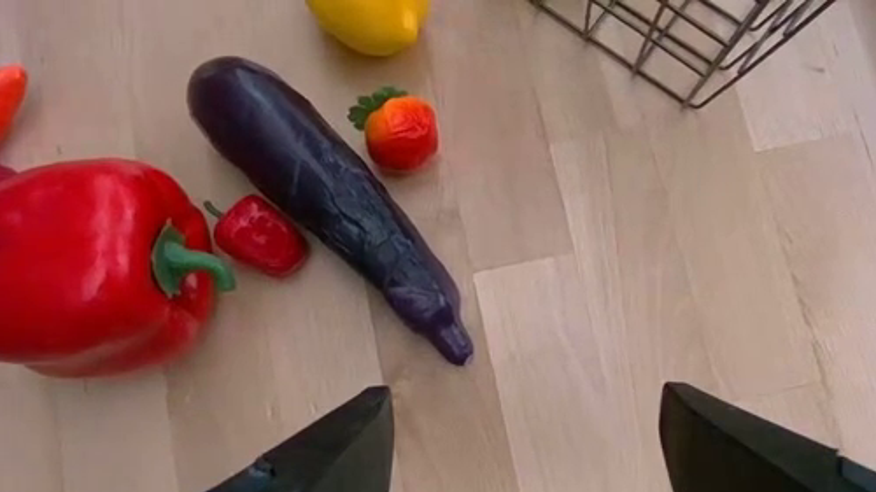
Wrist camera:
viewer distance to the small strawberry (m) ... 0.241
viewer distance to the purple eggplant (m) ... 0.228
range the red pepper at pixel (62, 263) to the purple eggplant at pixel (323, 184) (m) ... 0.093
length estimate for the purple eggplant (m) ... 0.153
